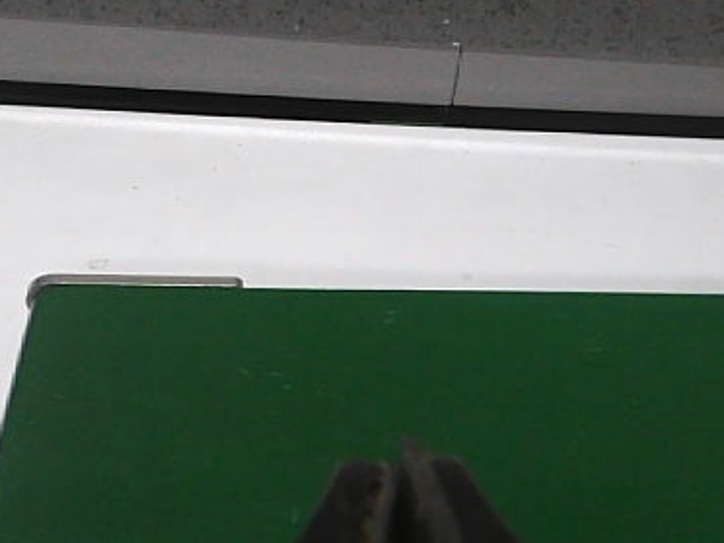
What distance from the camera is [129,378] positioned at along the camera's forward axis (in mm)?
340

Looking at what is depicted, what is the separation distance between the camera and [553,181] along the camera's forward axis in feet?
1.733

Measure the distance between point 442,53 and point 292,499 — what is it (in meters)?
0.292

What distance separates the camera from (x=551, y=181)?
52.8 cm

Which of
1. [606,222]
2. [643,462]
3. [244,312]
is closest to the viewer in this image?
[643,462]

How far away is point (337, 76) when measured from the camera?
0.536m

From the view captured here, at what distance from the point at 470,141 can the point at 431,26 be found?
0.246ft

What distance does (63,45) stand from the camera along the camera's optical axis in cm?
52.2

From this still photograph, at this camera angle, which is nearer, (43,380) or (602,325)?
(43,380)

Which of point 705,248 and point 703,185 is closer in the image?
point 705,248

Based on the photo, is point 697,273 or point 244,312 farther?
point 697,273

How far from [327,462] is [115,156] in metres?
0.263

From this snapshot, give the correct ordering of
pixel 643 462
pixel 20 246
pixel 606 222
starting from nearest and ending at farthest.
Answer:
pixel 643 462 → pixel 20 246 → pixel 606 222

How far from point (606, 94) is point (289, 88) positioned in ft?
0.593

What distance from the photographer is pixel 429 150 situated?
1.774ft

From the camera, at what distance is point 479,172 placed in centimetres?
53.1

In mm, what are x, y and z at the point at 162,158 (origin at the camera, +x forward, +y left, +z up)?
(521, 107, 61)

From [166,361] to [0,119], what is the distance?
252 millimetres

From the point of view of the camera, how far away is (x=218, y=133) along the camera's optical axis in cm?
53.8

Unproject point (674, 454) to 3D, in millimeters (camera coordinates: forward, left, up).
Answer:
(331, -110, -64)

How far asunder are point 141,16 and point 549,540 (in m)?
0.340

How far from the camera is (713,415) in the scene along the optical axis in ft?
1.126

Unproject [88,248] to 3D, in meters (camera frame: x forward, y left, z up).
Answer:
(0.473, 0.133, 0.011)
